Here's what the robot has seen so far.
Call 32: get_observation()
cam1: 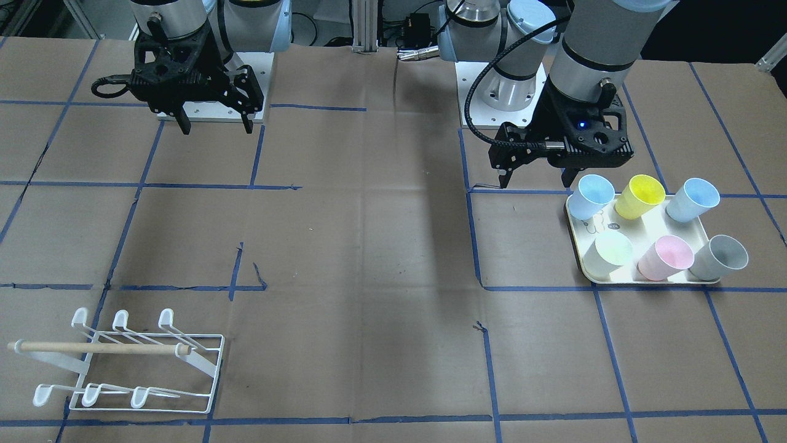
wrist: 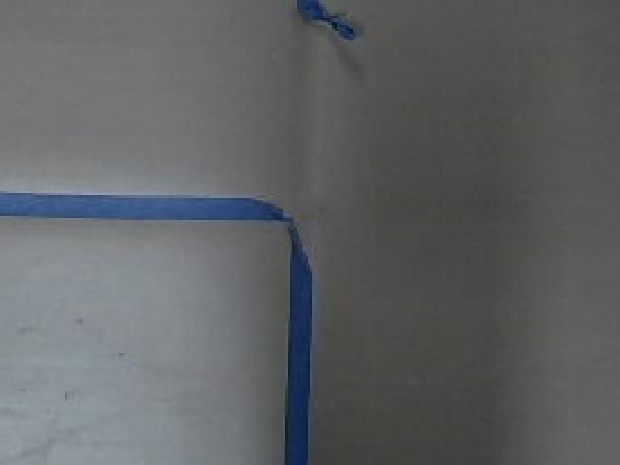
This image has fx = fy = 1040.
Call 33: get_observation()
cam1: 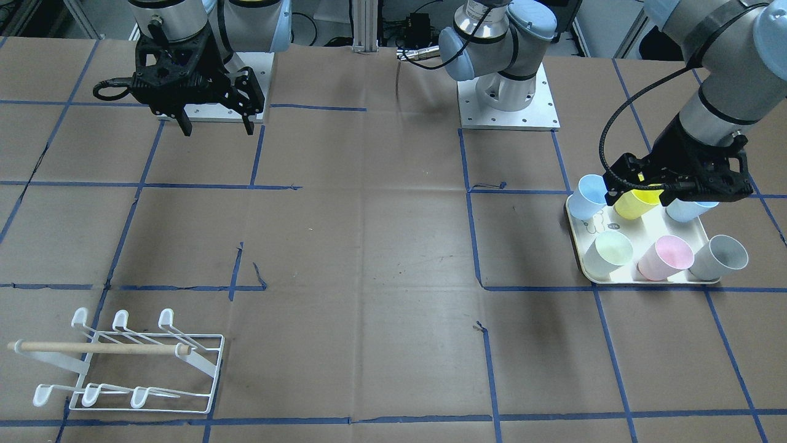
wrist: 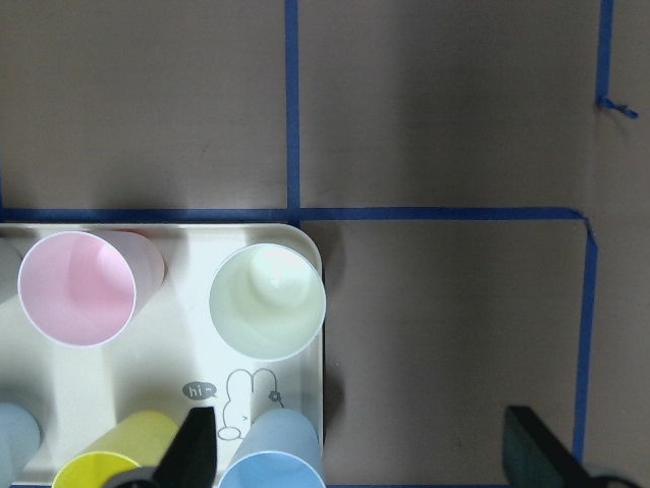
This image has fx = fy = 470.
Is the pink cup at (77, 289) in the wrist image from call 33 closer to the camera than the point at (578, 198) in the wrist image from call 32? Yes
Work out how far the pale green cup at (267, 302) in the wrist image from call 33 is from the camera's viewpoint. About 388 millimetres
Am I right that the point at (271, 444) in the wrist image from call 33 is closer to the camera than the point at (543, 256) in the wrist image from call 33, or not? Yes
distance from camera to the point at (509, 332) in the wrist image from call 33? About 390 millimetres
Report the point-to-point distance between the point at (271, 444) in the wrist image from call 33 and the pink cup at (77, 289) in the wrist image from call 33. About 182 millimetres
